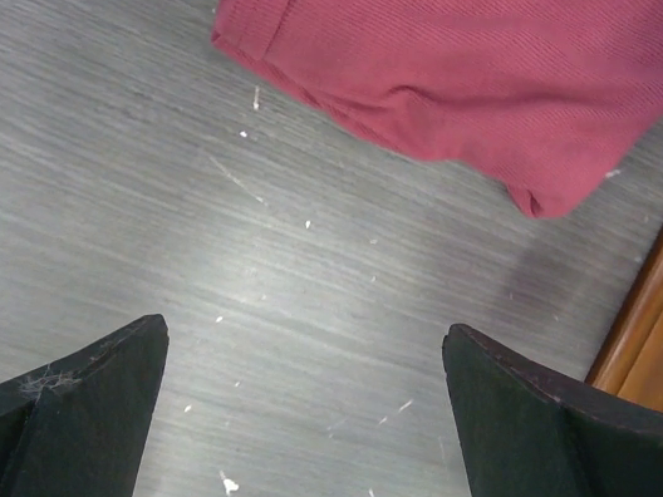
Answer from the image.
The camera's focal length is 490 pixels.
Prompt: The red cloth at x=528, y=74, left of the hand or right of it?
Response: right

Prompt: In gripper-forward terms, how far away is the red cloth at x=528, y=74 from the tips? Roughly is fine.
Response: around 11 cm

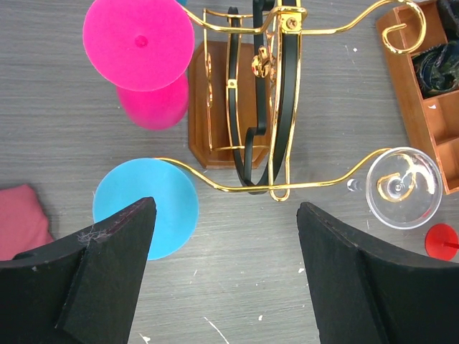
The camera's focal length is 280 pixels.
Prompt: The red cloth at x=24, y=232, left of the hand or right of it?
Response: left

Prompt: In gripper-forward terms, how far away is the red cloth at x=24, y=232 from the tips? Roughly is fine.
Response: around 10 cm

